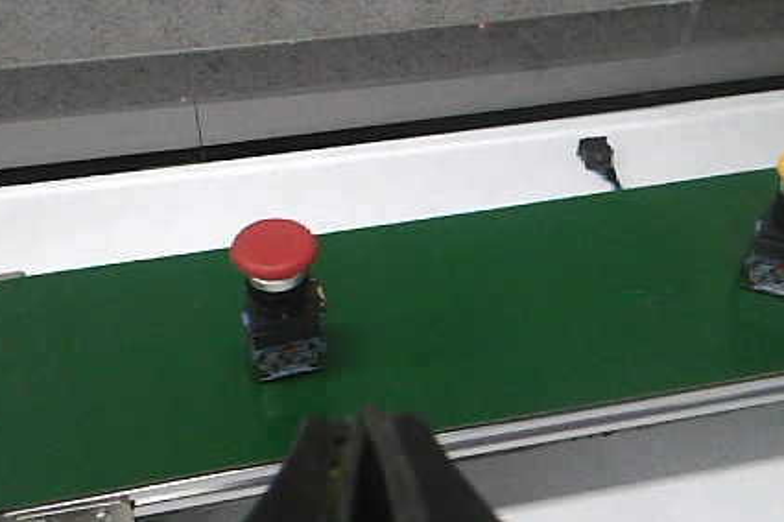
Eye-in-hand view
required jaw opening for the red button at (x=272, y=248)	0.038 m
